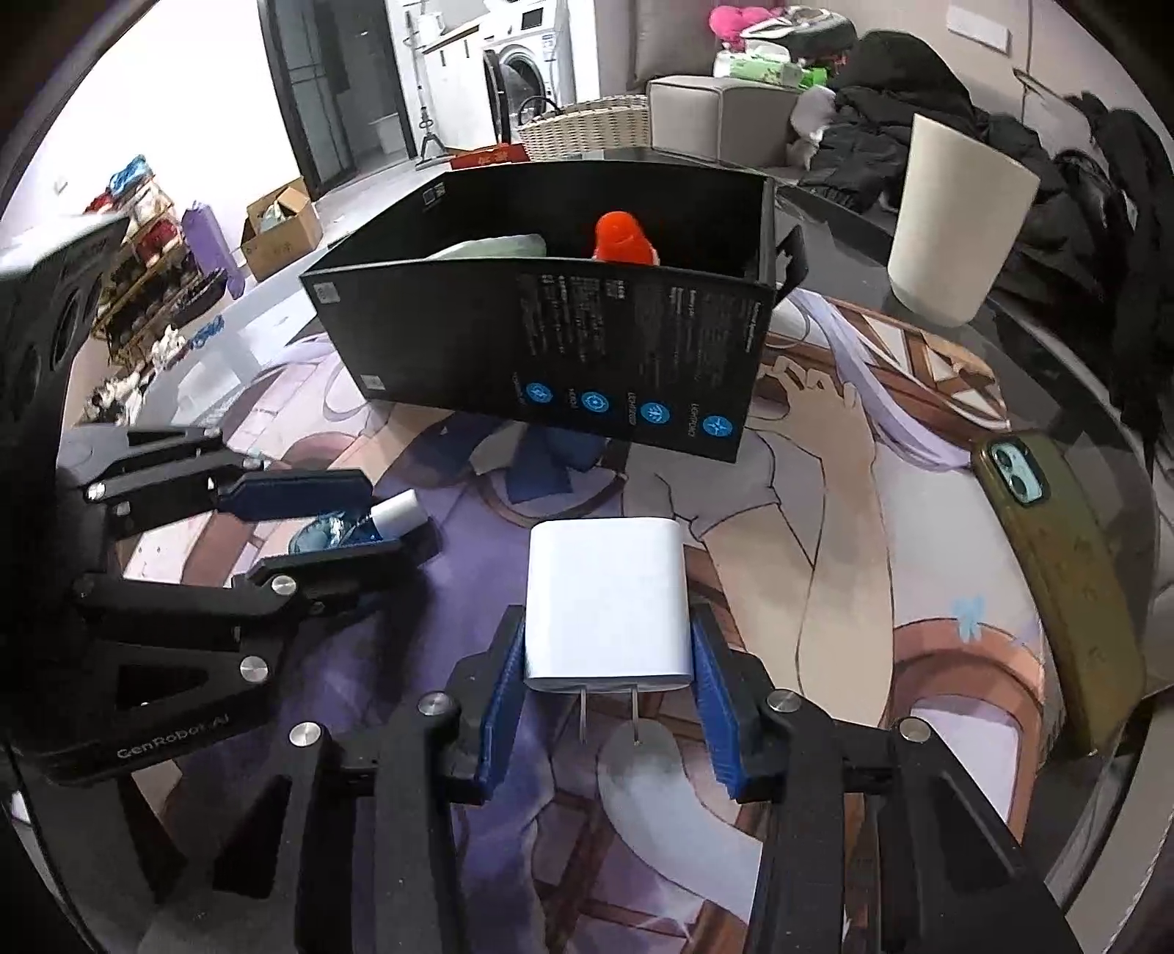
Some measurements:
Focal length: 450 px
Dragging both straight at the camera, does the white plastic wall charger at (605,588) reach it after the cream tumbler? No.
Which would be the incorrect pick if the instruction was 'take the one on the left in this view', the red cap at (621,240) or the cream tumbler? The cream tumbler.
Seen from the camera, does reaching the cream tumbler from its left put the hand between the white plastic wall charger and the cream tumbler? Yes.
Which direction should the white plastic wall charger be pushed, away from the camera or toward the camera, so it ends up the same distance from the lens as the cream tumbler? Away from the camera.
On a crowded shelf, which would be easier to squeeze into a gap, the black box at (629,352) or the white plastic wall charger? The white plastic wall charger.
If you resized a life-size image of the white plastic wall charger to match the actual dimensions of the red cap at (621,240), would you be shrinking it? Yes.
